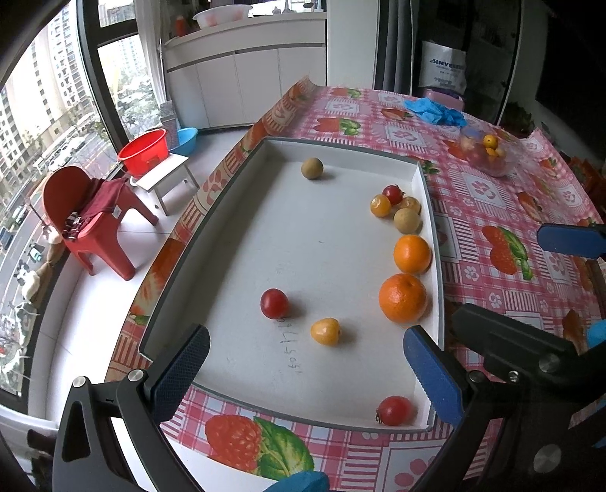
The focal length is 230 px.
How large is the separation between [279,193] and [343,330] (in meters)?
0.151

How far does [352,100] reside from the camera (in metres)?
0.428

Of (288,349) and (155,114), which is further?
(155,114)

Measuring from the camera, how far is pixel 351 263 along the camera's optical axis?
0.609ft

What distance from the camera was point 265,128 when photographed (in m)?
0.301

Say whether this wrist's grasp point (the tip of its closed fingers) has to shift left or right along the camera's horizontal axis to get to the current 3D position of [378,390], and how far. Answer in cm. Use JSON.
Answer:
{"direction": "right", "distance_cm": 4.8}

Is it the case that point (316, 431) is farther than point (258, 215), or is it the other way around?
point (258, 215)

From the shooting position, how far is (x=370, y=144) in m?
0.304

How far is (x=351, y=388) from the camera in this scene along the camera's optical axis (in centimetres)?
13.1

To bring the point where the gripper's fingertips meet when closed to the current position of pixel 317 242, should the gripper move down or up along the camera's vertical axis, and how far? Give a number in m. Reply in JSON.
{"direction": "up", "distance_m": 0.048}

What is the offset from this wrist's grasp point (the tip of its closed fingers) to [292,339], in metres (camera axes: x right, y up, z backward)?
(-0.008, -0.020, -0.020)

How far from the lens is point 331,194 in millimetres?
233

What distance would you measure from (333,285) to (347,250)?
0.036 metres

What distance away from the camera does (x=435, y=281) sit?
14.8 cm

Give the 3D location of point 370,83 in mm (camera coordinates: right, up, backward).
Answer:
(328, 877, -893)

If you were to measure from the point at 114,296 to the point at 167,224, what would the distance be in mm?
395

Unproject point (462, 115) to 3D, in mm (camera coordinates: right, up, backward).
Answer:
(373, 339, -382)

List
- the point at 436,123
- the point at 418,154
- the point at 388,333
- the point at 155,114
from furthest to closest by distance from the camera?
the point at 155,114 → the point at 436,123 → the point at 418,154 → the point at 388,333

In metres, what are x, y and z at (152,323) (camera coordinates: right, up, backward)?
(-0.103, -0.044, -0.129)

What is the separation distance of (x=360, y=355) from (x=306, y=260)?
8.5cm

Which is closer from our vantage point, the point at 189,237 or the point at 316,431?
the point at 316,431

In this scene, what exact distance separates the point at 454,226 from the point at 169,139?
58.06 inches

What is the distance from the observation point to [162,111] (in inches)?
39.55

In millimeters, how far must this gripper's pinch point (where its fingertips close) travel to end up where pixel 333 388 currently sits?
51

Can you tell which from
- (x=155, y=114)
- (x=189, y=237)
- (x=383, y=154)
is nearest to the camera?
(x=189, y=237)

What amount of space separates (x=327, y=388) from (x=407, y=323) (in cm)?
7.4

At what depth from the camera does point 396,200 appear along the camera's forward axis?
214 mm
